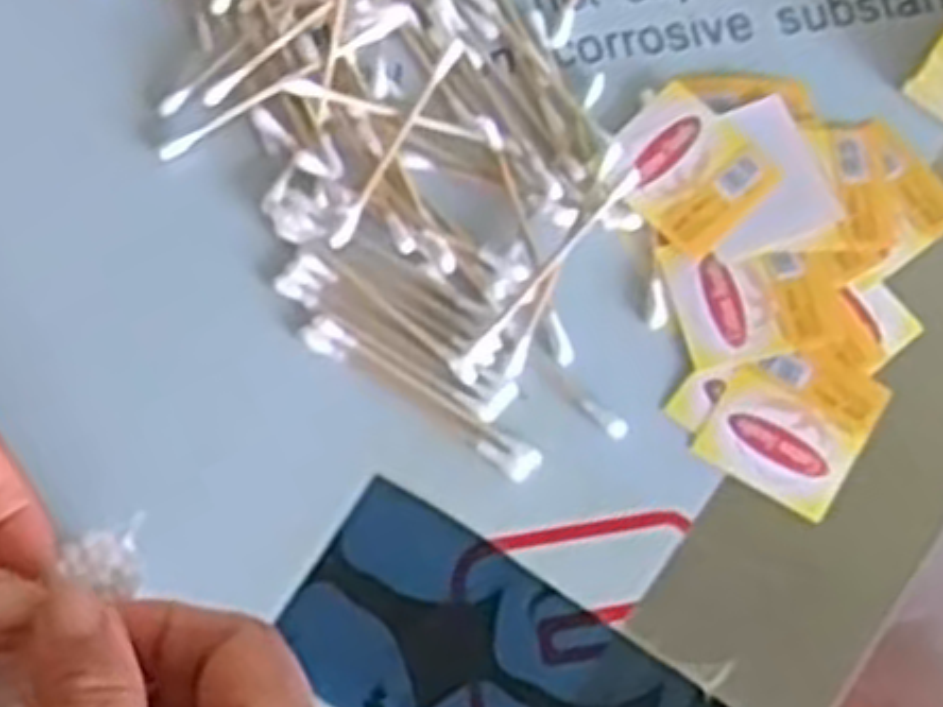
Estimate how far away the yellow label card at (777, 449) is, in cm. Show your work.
Opposite edges: (724, 378), (858, 457)
Real span ~ 4.3 cm
Span in the image = sqrt((858 - 724)**2 + (457 - 378)**2) = 156 px
Focal length ~ 1580 px
Depth = focal length * real span / span in the image = 1580 * 4.3 / 156 = 43.6 cm
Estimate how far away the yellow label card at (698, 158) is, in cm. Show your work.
Opposite edges: (633, 116), (739, 223)
Real span ~ 4.3 cm
Span in the image = sqrt((739 - 633)**2 + (223 - 116)**2) = 151 px
Depth = focal length * real span / span in the image = 1580 * 4.3 / 151 = 45.0 cm
